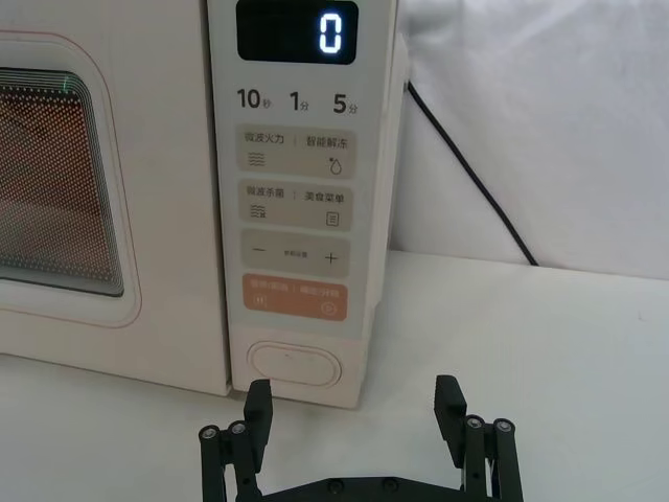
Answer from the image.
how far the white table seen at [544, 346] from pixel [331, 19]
0.299 metres
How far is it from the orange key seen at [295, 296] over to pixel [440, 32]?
0.324 metres
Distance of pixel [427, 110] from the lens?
0.438 metres
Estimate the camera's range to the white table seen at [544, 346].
0.338 metres
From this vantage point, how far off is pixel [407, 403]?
0.277 metres
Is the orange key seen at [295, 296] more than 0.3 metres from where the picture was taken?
Nope
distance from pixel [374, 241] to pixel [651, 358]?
0.273 metres
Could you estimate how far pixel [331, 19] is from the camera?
0.166 metres
